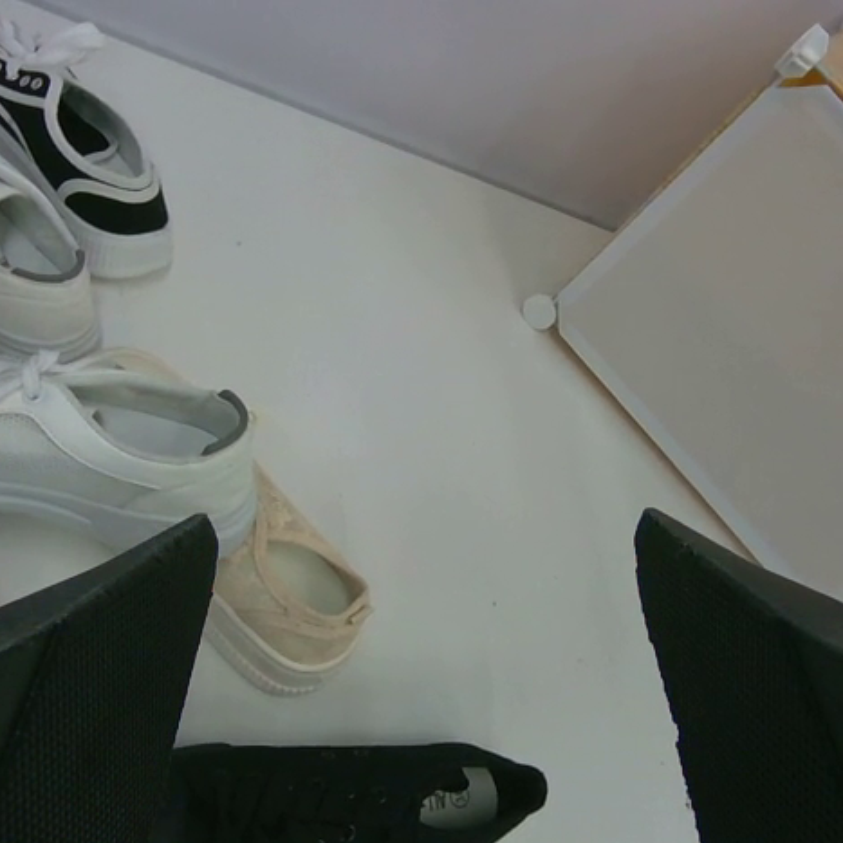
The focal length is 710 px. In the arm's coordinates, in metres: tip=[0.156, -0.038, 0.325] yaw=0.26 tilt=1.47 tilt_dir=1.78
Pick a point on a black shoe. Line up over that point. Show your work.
Black shoe: pixel (354, 795)
Going straight down, the gripper lands at: (160, 751)
Offset right in the picture ≈ 0.095 m
Offset up in the picture ≈ -0.021 m
Picture right, in the arm's axes = (cos(yaw), sin(yaw)) = (cos(0.26), sin(0.26)) = (0.966, 0.257)
Picture up, in the arm's axes = (-sin(yaw), cos(yaw)) = (-0.257, 0.966)
Move = offset right × picture right + offset up × picture up = 0.095 × (0.966, 0.257) + (-0.021) × (-0.257, 0.966) = (0.097, 0.004) m
New position = tip + move = (0.156, -0.038) + (0.097, 0.004) = (0.253, -0.034) m
Distance to move = √(0.097² + 0.004²) = 0.097 m
Lined up before moving (within 0.02 m)? 0.097 ≥ 0.02, so no
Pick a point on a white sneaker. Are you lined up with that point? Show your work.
White sneaker: pixel (38, 434)
Going straight down, the gripper lands at: (160, 751)
Offset right in the picture ≈ -0.096 m
Offset up in the picture ≈ 0.107 m
Picture right, in the arm's axes = (cos(yaw), sin(yaw)) = (cos(0.26), sin(0.26)) = (0.966, 0.257)
Picture up, in the arm's axes = (-sin(yaw), cos(yaw)) = (-0.257, 0.966)
Move = offset right × picture right + offset up × picture up = -0.096 × (0.966, 0.257) + 0.107 × (-0.257, 0.966) = (-0.120, 0.079) m
New position = tip + move = (0.156, -0.038) + (-0.120, 0.079) = (0.036, 0.041) m
Distance to move = √((-0.120)² + 0.079²) = 0.144 m
Lined up (within 0.02 m)? 0.144 ≥ 0.02, so no
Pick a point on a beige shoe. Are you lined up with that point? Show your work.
Beige shoe: pixel (282, 605)
Going straight down, the gripper lands at: (160, 751)
Offset right in the picture ≈ 0.040 m
Offset up in the picture ≈ 0.068 m
Picture right, in the arm's axes = (cos(yaw), sin(yaw)) = (cos(0.26), sin(0.26)) = (0.966, 0.257)
Picture up, in the arm's axes = (-sin(yaw), cos(yaw)) = (-0.257, 0.966)
Move = offset right × picture right + offset up × picture up = 0.040 × (0.966, 0.257) + 0.068 × (-0.257, 0.966) = (0.021, 0.076) m
New position = tip + move = (0.156, -0.038) + (0.021, 0.076) = (0.177, 0.038) m
Distance to move = √(0.021² + 0.076²) = 0.079 m
Lined up (within 0.02 m)? 0.079 ≥ 0.02, so no
